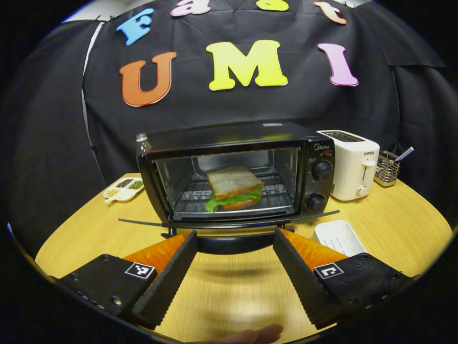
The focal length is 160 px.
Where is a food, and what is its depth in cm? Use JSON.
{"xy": [234, 183], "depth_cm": 29.9}
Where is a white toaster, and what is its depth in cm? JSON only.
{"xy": [357, 150], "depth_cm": 26.5}
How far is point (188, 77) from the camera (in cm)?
58.3
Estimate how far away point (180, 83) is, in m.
0.589
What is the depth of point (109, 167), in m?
0.681
